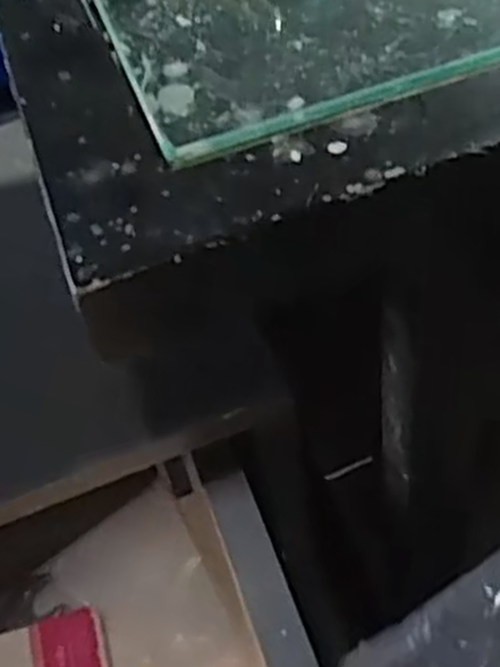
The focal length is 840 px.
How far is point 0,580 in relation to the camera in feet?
1.686

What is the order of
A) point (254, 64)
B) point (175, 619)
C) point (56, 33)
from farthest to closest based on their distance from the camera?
1. point (175, 619)
2. point (56, 33)
3. point (254, 64)

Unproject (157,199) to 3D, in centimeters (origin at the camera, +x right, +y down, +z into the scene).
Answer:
(-2.5, -3.7, 23.0)

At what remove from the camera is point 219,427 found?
40.9cm

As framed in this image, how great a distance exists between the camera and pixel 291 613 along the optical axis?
1.237 feet

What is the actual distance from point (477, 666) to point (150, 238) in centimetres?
18.1

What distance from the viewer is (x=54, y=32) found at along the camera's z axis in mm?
284

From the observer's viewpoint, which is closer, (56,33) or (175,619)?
(56,33)

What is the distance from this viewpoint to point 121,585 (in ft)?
1.704

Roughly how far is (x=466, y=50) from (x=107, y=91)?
112 mm

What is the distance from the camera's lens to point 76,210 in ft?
0.758

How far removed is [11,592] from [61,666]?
0.072 m

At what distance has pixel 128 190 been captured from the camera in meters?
0.233

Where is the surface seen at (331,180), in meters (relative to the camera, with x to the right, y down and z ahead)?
(0.022, -0.042, 0.226)

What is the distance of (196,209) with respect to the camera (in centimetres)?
22.6

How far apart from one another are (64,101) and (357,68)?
0.300 ft

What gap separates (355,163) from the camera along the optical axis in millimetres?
229

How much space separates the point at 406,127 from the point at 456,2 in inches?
2.49

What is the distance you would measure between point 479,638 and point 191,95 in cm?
20.1

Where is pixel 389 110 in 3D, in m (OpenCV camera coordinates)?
(0.041, -0.066, 0.240)

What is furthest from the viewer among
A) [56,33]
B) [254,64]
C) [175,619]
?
[175,619]

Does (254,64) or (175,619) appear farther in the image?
(175,619)
